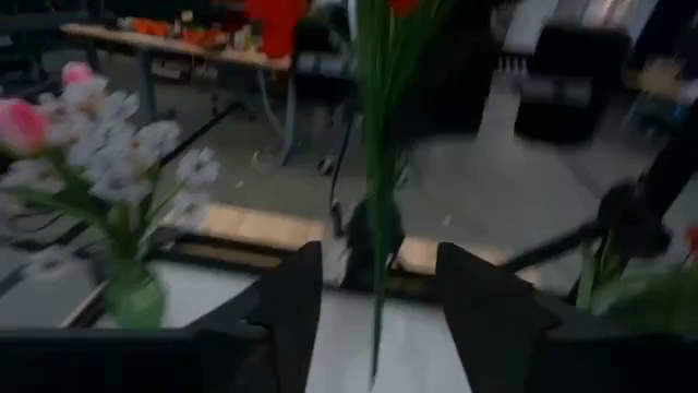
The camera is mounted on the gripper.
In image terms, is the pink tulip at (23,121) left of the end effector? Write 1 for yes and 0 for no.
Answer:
1
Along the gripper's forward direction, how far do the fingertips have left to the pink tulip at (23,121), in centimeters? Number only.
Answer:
18
